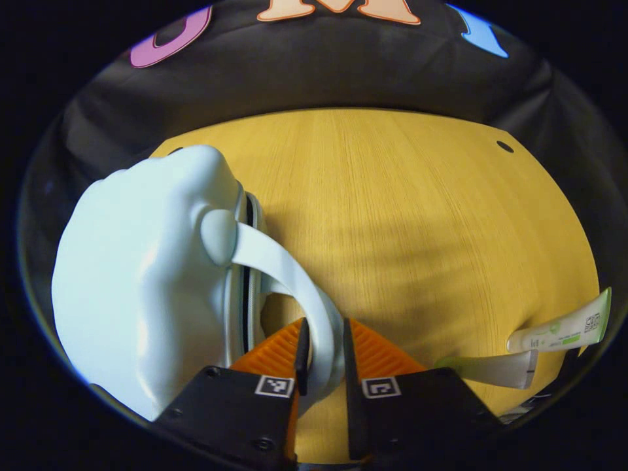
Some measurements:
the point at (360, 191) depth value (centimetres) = 28.2
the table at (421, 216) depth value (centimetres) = 25.1
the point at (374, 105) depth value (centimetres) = 42.5
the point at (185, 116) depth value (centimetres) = 41.6
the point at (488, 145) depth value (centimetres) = 33.0
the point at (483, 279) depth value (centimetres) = 19.2
